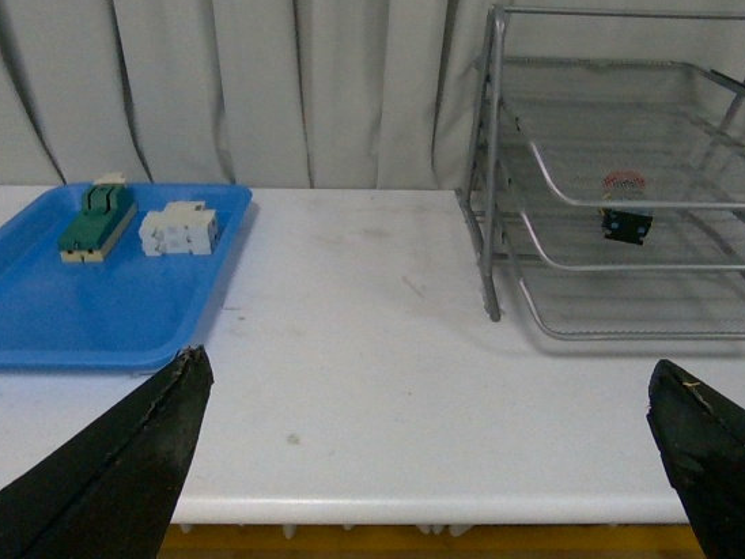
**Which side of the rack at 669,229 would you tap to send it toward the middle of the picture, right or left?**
Right.

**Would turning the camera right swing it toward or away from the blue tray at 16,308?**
Away from.

